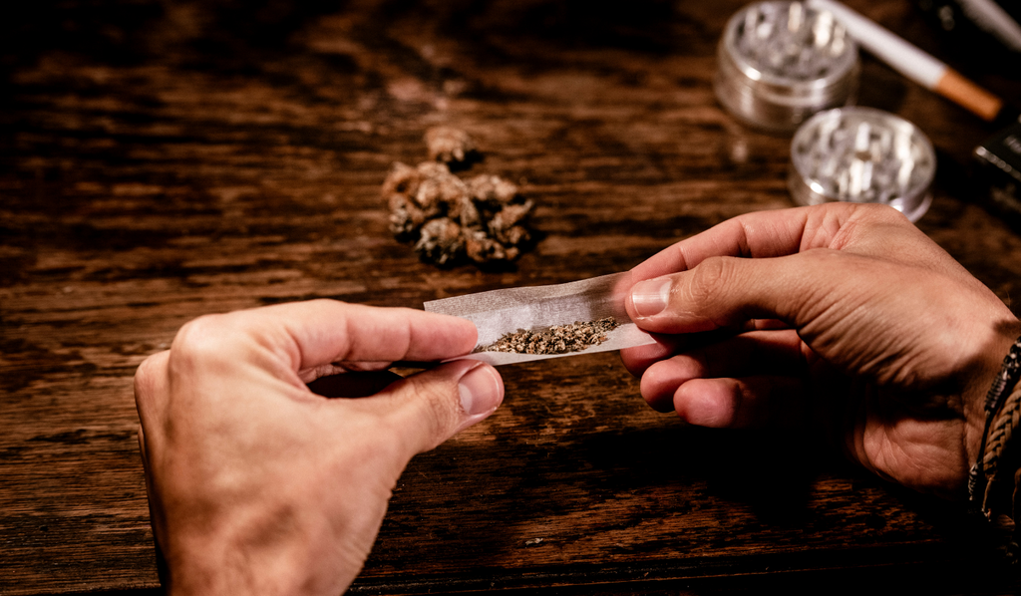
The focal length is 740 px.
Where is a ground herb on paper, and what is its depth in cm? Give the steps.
Position in the image: (555, 338)
Edge pixels: (483, 350), (617, 326)
Apparent size = √((617 - 483)² + (350 - 326)²) = 136 px
Real size ≈ 4.3 cm
Distance from the camera = focal length · real size / apparent size = 740 · 4.3 / 136 = 23.4 cm
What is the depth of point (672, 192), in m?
0.302
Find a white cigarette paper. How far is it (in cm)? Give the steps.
Position in the image: (546, 314)
Edge pixels: (428, 310), (626, 310)
Apparent size = 626 - 428 = 198 px
Real size ≈ 6.3 cm
Distance from the camera = focal length · real size / apparent size = 740 · 6.3 / 198 = 23.5 cm
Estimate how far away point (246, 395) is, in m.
0.173
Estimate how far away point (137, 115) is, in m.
0.330
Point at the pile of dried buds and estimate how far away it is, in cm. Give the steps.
Position in the image: (456, 206)
Edge pixels: (392, 168), (523, 248)
Apparent size = √((523 - 392)² + (248 - 168)²) = 153 px
Real size ≈ 5.8 cm
Distance from the camera = focal length · real size / apparent size = 740 · 5.8 / 153 = 28.1 cm
